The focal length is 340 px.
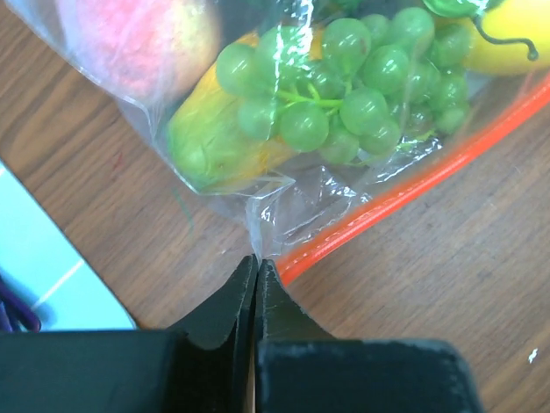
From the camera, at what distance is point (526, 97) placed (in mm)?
178

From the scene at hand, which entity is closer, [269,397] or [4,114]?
[269,397]

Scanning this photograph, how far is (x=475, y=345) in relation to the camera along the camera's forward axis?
20.0 centimetres

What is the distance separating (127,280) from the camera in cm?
22.4

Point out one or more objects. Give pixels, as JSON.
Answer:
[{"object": "pink-red fruit", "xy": [132, 39]}, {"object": "bag", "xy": [264, 211]}]

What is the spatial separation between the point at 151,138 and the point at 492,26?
18.8 cm

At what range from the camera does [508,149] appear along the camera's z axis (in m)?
0.20

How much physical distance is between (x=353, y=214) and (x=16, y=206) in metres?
0.22

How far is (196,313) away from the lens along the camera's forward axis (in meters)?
0.09

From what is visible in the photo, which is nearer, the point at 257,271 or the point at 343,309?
the point at 257,271

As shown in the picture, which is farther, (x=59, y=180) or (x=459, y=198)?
(x=59, y=180)

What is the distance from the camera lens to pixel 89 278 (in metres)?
0.23

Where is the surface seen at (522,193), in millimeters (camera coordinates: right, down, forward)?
(146, -8, 198)

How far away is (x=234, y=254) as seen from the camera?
216 mm

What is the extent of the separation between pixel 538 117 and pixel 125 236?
0.26m

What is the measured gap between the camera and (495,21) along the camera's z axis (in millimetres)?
144

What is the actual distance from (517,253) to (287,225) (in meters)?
0.14

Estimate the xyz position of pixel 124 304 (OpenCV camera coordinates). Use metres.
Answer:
(-0.099, 0.064, 0.224)
